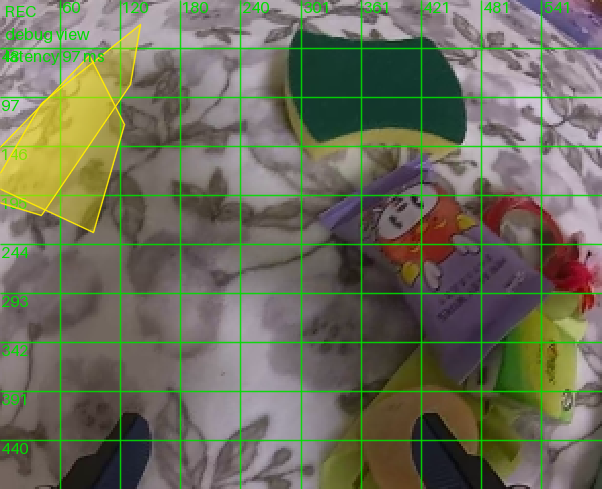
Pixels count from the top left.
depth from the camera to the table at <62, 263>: 7.0 inches
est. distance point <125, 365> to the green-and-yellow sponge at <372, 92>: 7.4 inches
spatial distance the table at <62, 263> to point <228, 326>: 3.9 inches
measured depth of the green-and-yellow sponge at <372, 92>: 7.5 inches
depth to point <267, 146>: 8.3 inches
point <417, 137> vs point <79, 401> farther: point <417, 137>
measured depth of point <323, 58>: 7.6 inches
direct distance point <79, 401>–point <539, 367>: 8.6 inches
